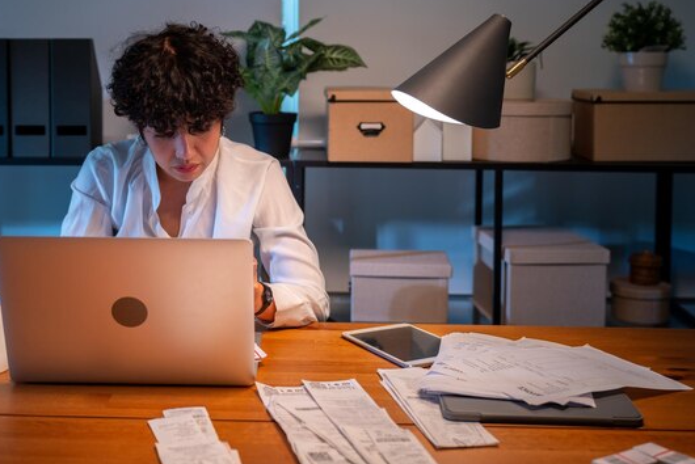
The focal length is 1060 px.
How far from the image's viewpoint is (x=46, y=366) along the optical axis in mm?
1659

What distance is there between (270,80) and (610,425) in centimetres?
219

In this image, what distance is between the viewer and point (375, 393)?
5.48 ft

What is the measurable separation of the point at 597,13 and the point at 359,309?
1494mm

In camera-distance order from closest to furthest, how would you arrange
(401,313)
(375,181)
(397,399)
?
(397,399) → (401,313) → (375,181)

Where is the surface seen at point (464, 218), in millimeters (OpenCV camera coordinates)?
(463, -54, 4180)

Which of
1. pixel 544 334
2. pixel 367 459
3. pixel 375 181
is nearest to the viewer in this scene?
pixel 367 459

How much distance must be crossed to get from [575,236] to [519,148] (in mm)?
428

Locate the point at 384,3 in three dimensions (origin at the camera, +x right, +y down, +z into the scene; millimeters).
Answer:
(141, -862, 3980)

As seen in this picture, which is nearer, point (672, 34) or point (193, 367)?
point (193, 367)

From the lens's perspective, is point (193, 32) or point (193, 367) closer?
point (193, 367)

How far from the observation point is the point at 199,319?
1599 millimetres

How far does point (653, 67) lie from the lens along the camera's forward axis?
3609 millimetres

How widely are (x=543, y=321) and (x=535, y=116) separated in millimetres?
684

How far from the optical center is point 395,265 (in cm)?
348

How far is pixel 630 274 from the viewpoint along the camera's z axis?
391 centimetres

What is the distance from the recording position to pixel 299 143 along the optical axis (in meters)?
4.06

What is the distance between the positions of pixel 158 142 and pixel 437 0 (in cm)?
209

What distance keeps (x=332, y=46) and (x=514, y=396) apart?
7.04ft

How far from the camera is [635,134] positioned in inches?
138

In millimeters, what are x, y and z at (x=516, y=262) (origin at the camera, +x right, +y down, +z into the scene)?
(558, 102, 3513)

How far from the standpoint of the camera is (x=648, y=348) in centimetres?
197

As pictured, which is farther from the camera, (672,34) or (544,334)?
(672,34)
